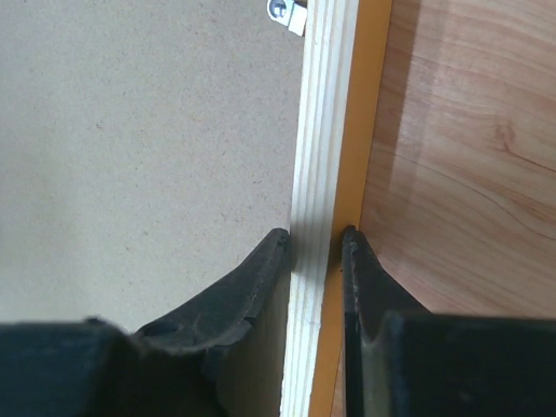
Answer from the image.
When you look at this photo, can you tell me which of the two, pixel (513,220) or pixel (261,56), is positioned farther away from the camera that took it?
pixel (261,56)
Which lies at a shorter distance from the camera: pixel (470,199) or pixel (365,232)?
pixel (470,199)
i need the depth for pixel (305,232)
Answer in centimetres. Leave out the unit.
14.0
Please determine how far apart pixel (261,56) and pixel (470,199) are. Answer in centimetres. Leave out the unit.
7.6
